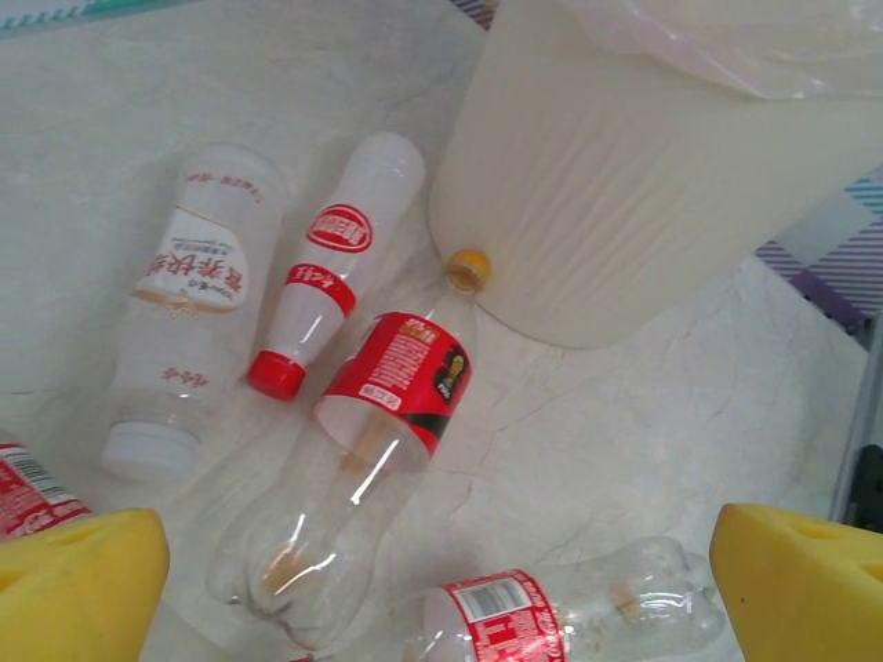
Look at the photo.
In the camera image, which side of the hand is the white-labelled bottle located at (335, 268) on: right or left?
Left.
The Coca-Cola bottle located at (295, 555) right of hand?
No.
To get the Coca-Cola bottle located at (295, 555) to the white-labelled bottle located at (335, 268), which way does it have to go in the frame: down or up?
Up.
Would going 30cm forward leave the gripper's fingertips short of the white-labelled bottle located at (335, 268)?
No.
